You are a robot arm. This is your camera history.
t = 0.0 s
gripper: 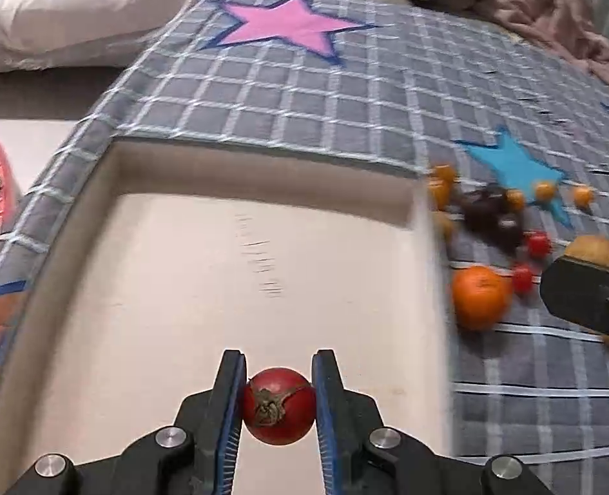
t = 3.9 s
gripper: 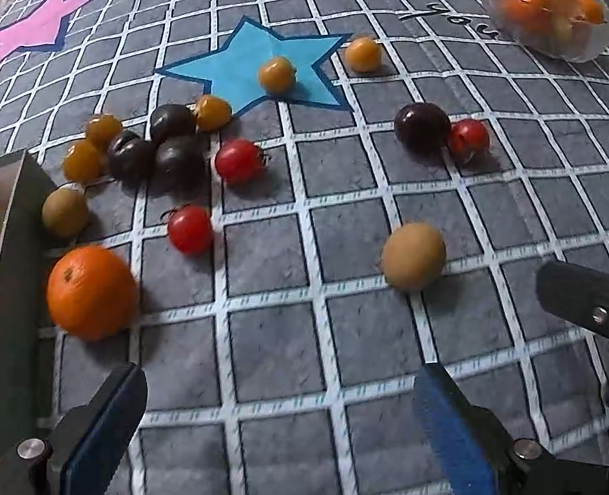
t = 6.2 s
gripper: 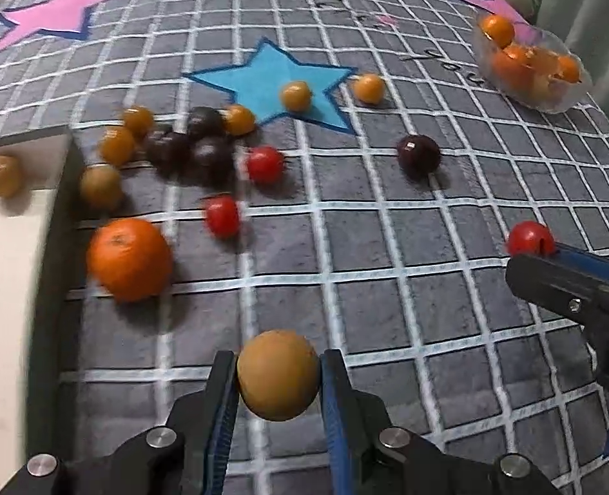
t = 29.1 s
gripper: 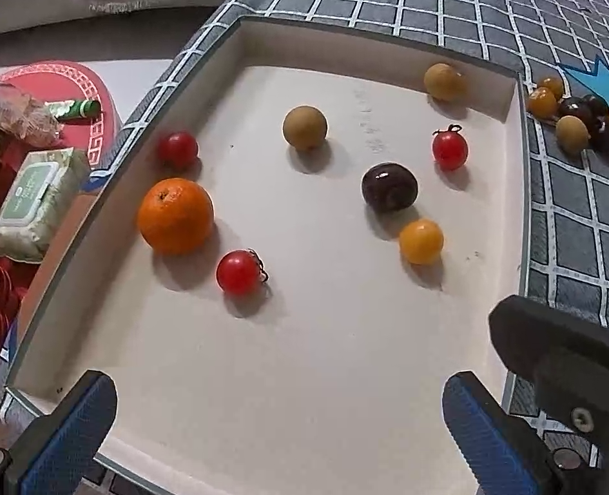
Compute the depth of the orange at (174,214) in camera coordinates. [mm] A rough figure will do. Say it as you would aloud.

one hundred eighty-one millimetres

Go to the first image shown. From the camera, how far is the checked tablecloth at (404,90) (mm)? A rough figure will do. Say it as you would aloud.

three hundred sixty-nine millimetres

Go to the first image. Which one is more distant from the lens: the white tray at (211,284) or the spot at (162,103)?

the spot at (162,103)

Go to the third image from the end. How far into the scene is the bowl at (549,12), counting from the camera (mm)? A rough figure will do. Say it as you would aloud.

one hundred ninety-eight millimetres

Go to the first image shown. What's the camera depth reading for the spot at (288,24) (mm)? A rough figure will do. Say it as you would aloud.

four hundred thirty-eight millimetres

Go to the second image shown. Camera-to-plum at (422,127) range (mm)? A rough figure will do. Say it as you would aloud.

one hundred seventy-nine millimetres

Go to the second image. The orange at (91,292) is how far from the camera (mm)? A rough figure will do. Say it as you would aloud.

one hundred thirty-one millimetres

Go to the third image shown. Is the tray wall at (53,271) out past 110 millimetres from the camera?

yep

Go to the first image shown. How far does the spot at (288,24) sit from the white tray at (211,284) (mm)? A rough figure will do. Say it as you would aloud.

three hundred seventy-four millimetres

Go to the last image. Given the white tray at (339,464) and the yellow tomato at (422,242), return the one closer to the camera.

the white tray

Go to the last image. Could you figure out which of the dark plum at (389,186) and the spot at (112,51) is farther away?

the spot at (112,51)

